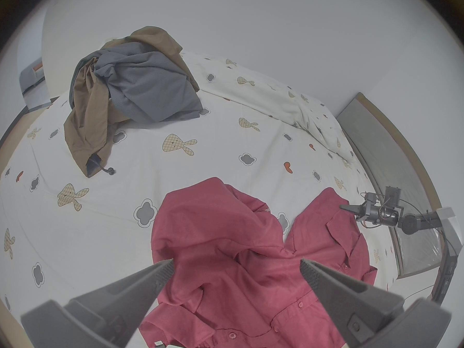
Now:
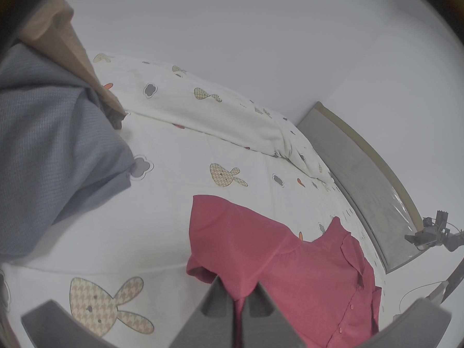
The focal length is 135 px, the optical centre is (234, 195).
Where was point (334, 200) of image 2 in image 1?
[351, 176]
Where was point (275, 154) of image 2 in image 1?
[295, 125]
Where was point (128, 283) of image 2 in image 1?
[191, 140]
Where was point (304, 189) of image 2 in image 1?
[313, 151]
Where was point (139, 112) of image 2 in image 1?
[204, 90]
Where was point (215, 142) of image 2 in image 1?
[247, 109]
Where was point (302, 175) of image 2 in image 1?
[319, 145]
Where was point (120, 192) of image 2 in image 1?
[195, 118]
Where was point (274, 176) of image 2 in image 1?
[285, 134]
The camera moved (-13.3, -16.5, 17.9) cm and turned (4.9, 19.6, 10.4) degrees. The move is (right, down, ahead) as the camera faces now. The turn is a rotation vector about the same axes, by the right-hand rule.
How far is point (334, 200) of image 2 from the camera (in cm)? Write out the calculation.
Same point in image 1: (351, 176)
Lens distortion: too large to triangulate
Estimated depth ≈ 58.8 cm
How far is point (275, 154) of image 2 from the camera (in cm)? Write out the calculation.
Same point in image 1: (295, 125)
Lens distortion: too large to triangulate
Estimated depth ≈ 47.7 cm
